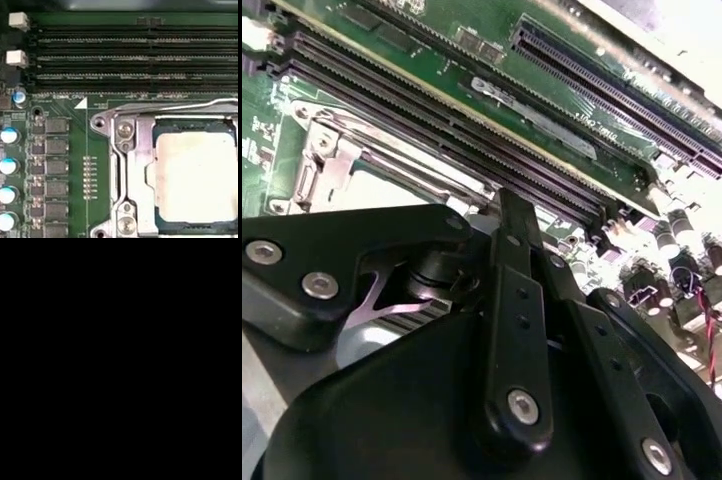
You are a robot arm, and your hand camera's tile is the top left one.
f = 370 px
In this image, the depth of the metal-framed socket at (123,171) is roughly 7.2 inches.
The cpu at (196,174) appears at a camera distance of 7.2 inches.
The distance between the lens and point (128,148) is 7.3 inches.
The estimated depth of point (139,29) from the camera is 7.9 inches.
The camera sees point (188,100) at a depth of 7.8 inches.
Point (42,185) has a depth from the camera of 7.2 inches.
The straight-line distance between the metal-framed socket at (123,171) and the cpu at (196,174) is 1.4 inches.
